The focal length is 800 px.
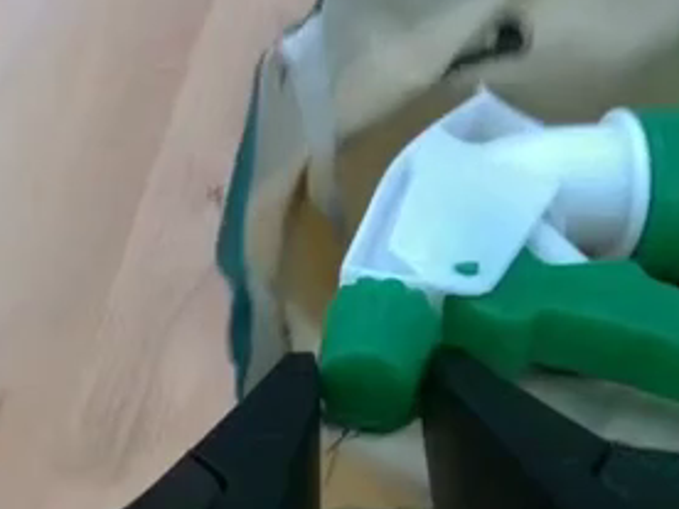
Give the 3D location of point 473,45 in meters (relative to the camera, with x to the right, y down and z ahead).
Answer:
(0.023, -0.036, 0.138)

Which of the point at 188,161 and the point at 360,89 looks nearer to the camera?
the point at 360,89

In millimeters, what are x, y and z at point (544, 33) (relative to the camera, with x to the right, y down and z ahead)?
(35, -38, 139)

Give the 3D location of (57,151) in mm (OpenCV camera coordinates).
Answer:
(-124, -46, 343)

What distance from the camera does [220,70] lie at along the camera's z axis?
0.34 meters

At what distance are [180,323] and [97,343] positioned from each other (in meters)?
0.03

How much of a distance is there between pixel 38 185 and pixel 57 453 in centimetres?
12.1

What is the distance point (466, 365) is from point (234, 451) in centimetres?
3.6

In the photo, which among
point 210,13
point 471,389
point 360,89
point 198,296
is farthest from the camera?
point 210,13

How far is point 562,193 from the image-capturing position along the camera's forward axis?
0.405 ft

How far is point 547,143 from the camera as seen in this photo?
126 millimetres

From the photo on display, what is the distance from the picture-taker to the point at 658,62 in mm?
140

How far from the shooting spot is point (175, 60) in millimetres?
351

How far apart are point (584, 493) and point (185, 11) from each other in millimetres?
338

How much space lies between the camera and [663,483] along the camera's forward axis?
7.0 cm

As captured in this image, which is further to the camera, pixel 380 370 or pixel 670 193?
pixel 670 193

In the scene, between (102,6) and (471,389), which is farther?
(102,6)

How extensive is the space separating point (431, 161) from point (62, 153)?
26.2cm

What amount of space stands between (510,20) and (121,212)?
216mm

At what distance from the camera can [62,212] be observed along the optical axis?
0.33 m

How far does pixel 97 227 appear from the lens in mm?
318

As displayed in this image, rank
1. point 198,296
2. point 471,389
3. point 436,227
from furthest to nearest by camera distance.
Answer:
1. point 198,296
2. point 436,227
3. point 471,389

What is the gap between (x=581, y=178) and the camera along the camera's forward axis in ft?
0.41
